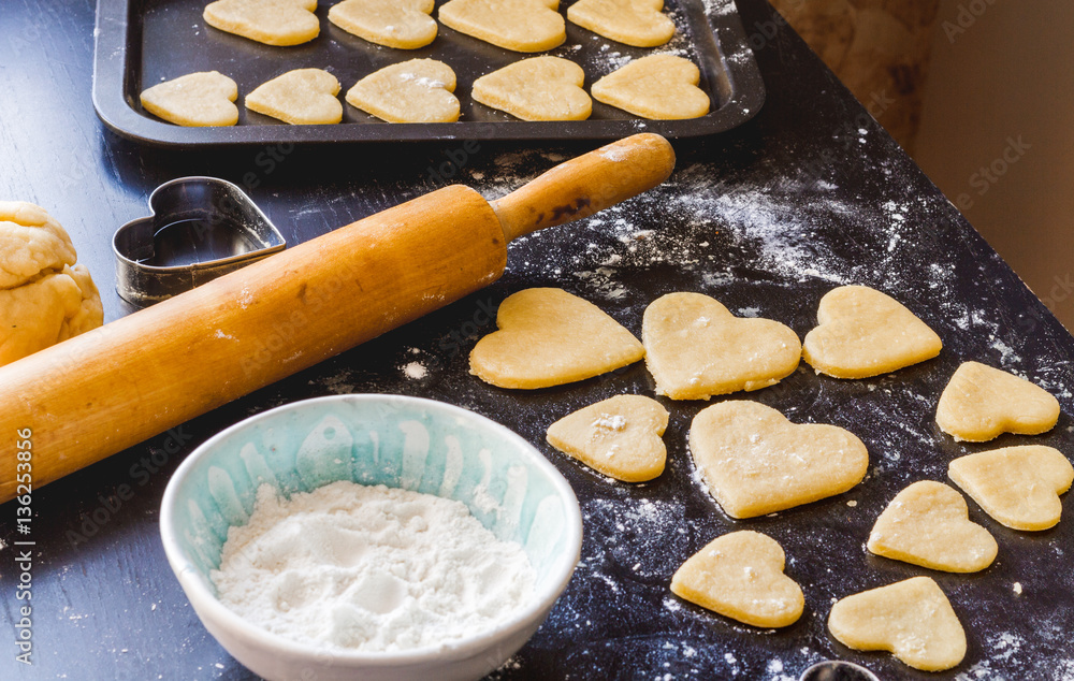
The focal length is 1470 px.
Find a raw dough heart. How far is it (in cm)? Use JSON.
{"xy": [771, 458], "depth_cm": 50.5}
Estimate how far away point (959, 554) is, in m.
0.48
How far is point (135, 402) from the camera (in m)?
0.48
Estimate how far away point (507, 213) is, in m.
0.57
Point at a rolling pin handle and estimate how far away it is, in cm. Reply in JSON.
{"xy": [586, 184], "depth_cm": 58.4}
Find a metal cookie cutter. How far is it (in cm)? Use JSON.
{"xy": [189, 240], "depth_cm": 57.5}
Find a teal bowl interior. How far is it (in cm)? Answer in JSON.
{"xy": [377, 460], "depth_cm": 46.1}
